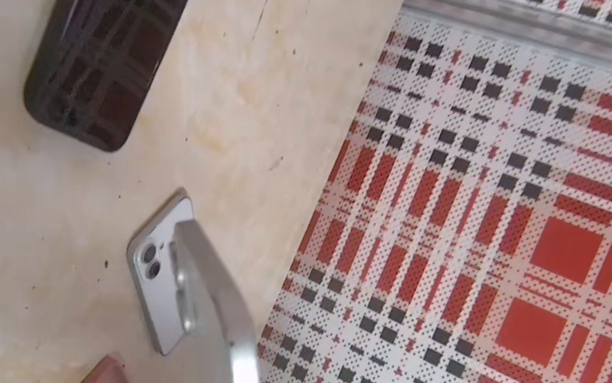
Which of pixel (414,125) and pixel (104,155) is at the front, depth-wise?
pixel (104,155)
how far away is pixel (386,77) from the camera in this shot
In centimeters, please. A rough figure will do. Leave out the unit.
83
Please estimate how far pixel (481,279) lies from pixel (426,344). In centimeters, please. A rough figure will do. Leave out the unit.
11
Estimate the camera's range to pixel (481,279). In centimeters, please. A rough figure will do. Leave out the unit.
73
